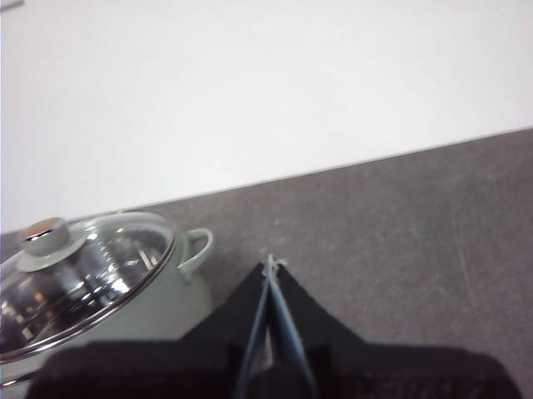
**Splitting the photo down the middle, which half would be wrong to throw away if the lid knob is needed, left or right? Format: JSON**
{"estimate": "left"}

**Suppose the planner mirrors the frame horizontally. Which side, left or right, holds the lid knob? Format: JSON**
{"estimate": "right"}

